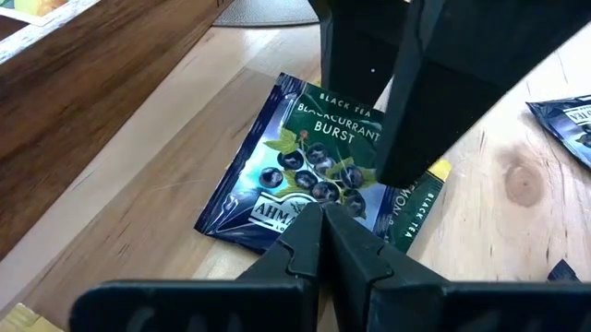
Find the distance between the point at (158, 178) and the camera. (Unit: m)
0.108
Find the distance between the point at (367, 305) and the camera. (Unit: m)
0.061
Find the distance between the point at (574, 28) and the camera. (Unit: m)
0.063
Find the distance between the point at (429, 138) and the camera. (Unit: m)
0.077
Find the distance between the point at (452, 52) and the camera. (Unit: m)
0.064
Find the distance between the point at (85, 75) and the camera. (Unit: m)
0.118
